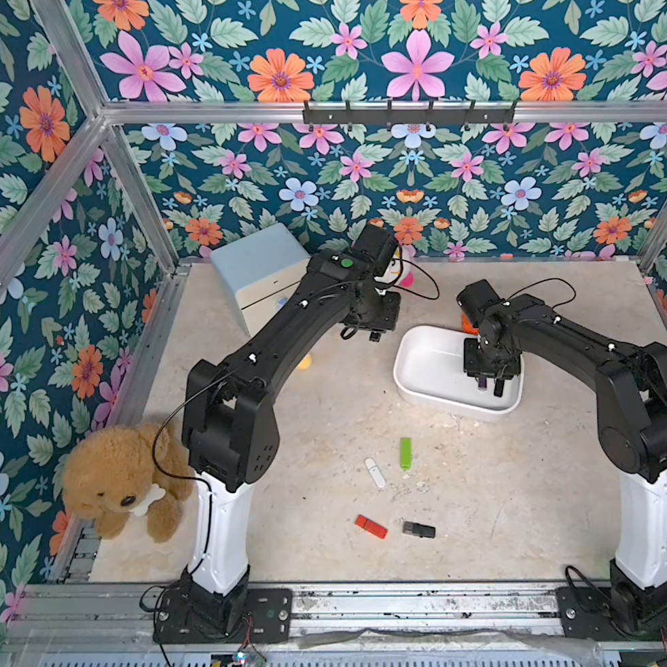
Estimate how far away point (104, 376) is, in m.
1.01
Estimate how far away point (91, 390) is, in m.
0.96
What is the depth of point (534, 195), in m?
1.12
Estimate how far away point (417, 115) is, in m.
0.94
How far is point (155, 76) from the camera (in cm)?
91.3
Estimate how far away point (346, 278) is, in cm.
63.7
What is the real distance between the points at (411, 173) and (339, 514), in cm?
70.0
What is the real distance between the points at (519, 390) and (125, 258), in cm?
87.4
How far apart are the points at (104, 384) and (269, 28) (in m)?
0.75
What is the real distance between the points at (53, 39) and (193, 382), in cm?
70.5
